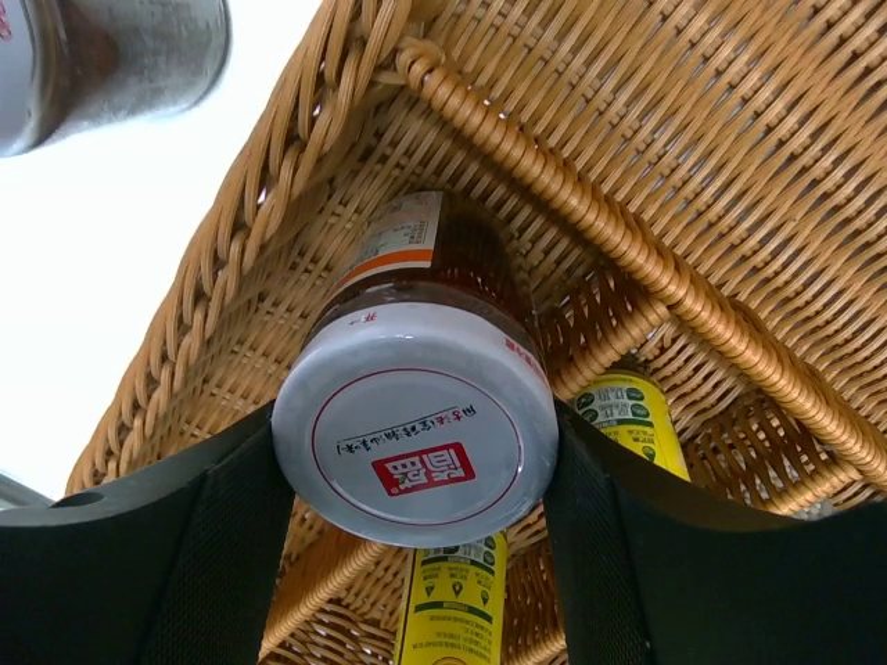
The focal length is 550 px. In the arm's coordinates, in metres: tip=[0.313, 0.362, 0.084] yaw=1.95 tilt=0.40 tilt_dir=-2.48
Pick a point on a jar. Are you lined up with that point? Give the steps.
Jar: pixel (413, 423)
Spot straight below the gripper: (420, 401)
Error right in the picture: about 0.004 m
Error up in the picture: about 0.019 m (as if seen from straight overhead; perspective puts the point's pixel below the landing spot)
Picture right, in the arm's axes = (cos(yaw), sin(yaw)) = (cos(1.95), sin(1.95)) = (-0.370, 0.929)
Picture up, in the arm's axes = (-sin(yaw), cos(yaw)) = (-0.929, -0.370)
Move = error right * picture right + error up * picture up = 0.004 * (-0.370, 0.929) + 0.019 * (-0.929, -0.370) = (-0.019, -0.003) m
Goal = tip + move = (0.313, 0.362) + (-0.019, -0.003) = (0.294, 0.359) m
Distance to move = sqrt((-0.019)^2 + (-0.003)^2) = 0.019 m
Lined up (within 0.02 m)? 0.019 < 0.02, so yes
